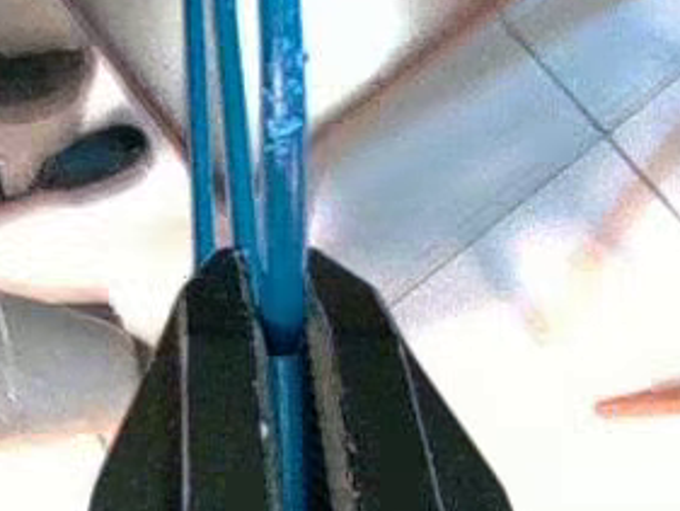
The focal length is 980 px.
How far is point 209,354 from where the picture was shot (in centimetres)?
8.2

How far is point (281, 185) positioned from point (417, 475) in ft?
0.08

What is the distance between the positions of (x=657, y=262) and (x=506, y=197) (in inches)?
5.60

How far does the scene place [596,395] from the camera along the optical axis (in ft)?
3.05

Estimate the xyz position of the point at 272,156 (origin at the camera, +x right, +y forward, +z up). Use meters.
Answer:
(-0.006, 0.082, 0.008)

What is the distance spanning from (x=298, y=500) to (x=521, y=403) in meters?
0.87

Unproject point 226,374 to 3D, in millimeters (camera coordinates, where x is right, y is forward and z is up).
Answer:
(-9, 80, -9)

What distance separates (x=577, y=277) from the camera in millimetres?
937

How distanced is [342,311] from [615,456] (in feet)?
2.91

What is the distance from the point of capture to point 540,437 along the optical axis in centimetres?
92.3

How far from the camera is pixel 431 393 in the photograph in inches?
3.22

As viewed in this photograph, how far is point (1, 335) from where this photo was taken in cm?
42.5

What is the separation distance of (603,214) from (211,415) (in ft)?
2.96

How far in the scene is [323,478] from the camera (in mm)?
79

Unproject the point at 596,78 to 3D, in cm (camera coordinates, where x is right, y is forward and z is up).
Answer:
(23.9, 96.0, 16.9)

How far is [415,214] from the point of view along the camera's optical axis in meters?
0.94

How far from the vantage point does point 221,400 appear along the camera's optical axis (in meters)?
0.08

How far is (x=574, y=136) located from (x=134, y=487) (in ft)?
3.01
